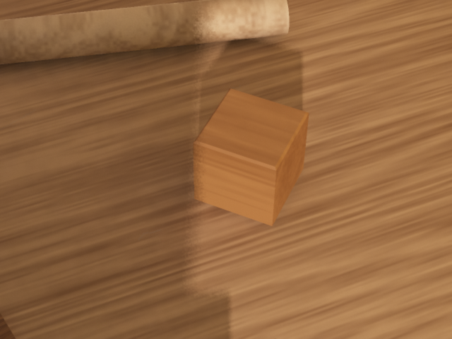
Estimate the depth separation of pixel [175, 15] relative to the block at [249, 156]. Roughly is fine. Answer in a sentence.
My estimate is 4 inches.

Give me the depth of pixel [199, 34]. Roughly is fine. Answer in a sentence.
It's about 21 inches away.

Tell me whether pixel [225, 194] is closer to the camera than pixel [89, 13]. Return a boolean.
true

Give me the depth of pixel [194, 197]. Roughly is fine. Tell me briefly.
Estimated at 18 inches.

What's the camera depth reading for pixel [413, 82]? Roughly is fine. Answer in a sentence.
It's about 21 inches away.

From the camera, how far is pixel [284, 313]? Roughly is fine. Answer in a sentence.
Pixel [284, 313] sits about 17 inches away.

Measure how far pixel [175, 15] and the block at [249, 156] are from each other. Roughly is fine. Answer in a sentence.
That's roughly 5 inches.

